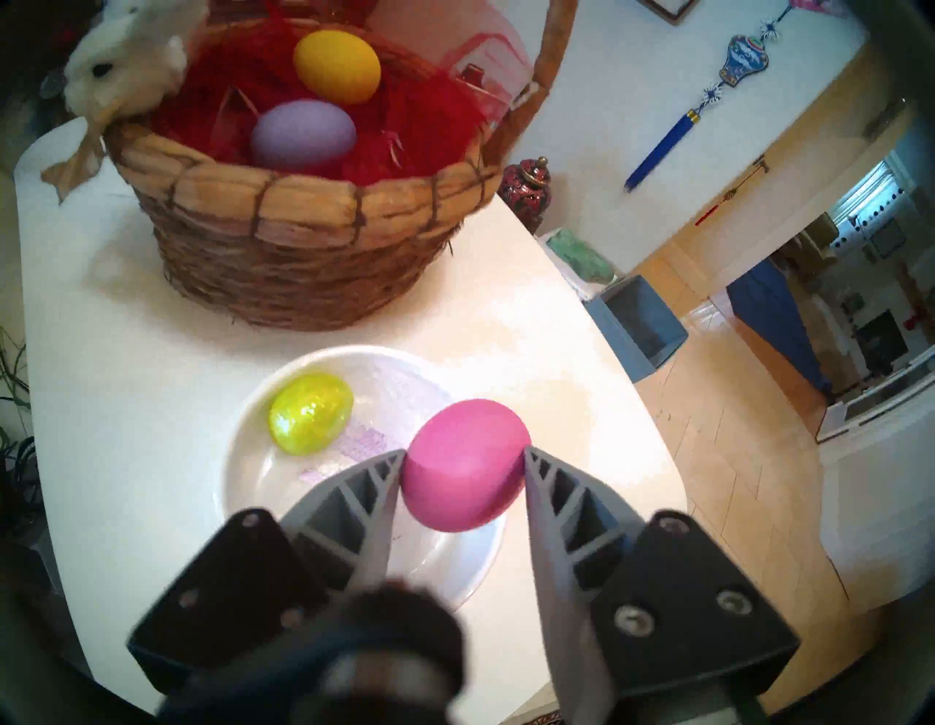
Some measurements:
(1) Am I right that the green egg located at (312, 412) is wider than 3.3 cm?
Solution: Yes
(2) Compute the depth of the yellow egg located at (337, 66) in camera coordinates.
Solution: 17.0 cm
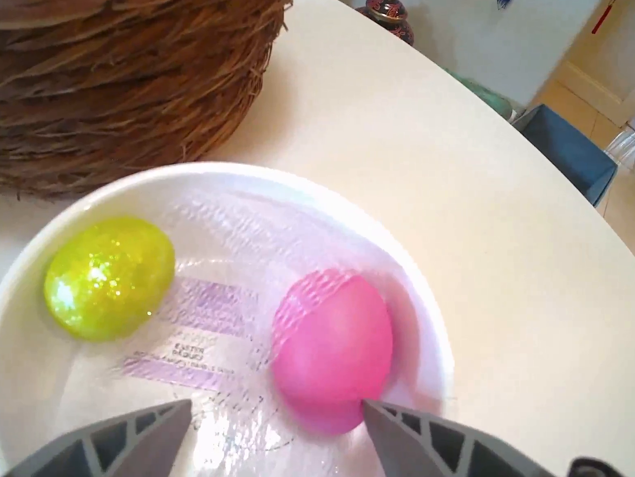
(3) Am I right that the pink egg located at (334, 348) is wider than 8 cm?
Solution: No
(4) Compute the depth of the green egg located at (108, 287) in camera coordinates.
Solution: 11.5 cm
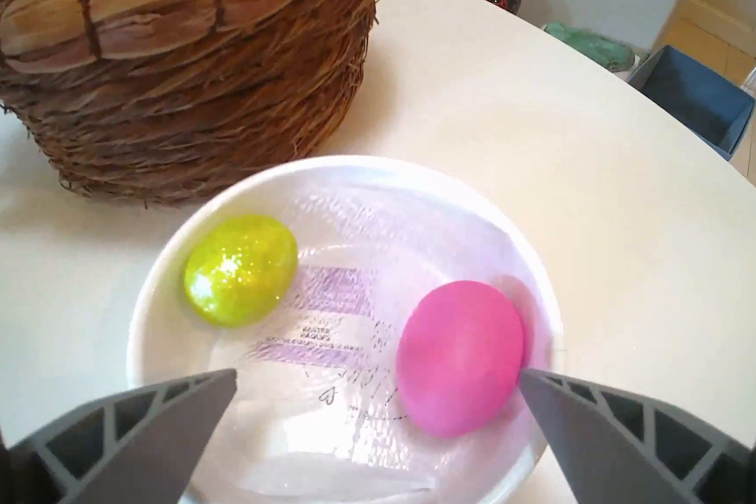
(5) Am I right that the glittery yellow-green egg located at (242, 271) is wider than 2 cm?
Solution: Yes
(6) Compute the depth of the pink easter egg located at (460, 356) in camera coordinates.
Solution: 12.9 cm
